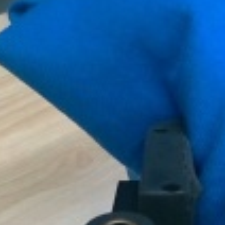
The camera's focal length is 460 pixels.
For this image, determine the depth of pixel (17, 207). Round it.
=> 0.30 metres
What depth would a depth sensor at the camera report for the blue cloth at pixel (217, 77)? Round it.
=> 0.10 metres
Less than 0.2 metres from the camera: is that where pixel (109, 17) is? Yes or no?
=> yes
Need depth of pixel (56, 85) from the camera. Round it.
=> 0.12 metres
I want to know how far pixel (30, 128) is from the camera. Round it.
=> 0.35 metres
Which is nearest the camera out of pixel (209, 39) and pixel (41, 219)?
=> pixel (209, 39)
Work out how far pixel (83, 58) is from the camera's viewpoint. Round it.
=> 0.12 metres
